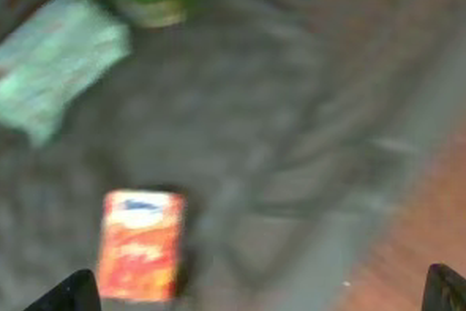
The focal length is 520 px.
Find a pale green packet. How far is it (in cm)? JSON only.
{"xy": [19, 89], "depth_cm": 37.6}
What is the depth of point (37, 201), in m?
0.391
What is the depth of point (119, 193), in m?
0.370
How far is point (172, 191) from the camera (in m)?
0.398
